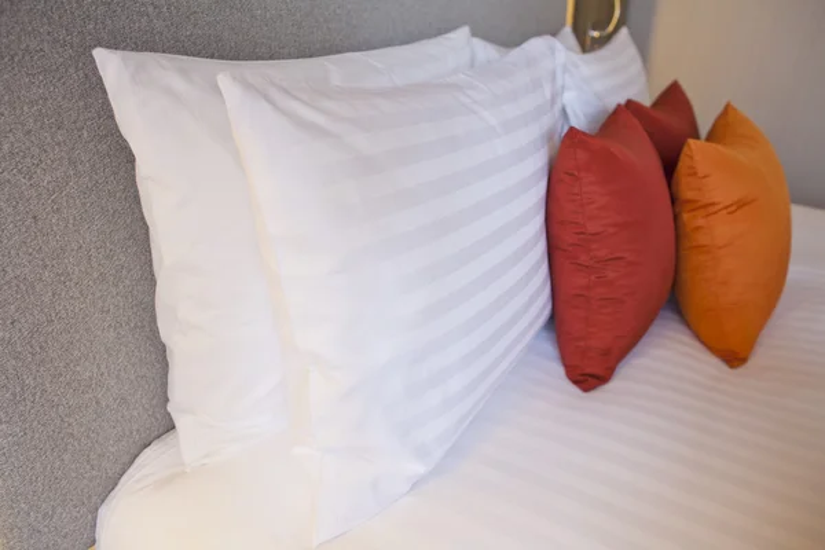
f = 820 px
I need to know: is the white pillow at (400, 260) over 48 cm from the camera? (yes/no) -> Yes
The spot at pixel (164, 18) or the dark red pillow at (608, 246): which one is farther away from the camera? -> The dark red pillow at (608, 246)
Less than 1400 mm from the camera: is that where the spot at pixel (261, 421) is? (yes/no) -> Yes
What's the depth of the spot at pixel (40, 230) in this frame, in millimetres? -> 882 mm
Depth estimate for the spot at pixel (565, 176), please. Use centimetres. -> 115.3 cm
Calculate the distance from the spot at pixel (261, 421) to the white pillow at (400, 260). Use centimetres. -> 29.1 cm
